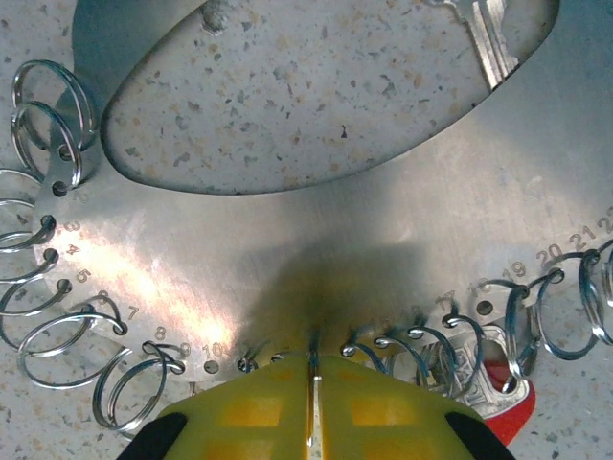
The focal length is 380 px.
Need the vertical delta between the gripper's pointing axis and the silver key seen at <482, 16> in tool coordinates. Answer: I'd say 8.0 cm up.
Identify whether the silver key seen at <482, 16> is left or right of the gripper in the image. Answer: Going by the photo, right.
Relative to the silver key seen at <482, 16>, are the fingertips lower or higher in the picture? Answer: In the picture, the fingertips appear lower than the silver key seen at <482, 16>.
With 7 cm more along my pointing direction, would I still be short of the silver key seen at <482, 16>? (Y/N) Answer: N.
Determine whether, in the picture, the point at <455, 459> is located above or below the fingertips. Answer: The point at <455, 459> appears below the fingertips in the picture.
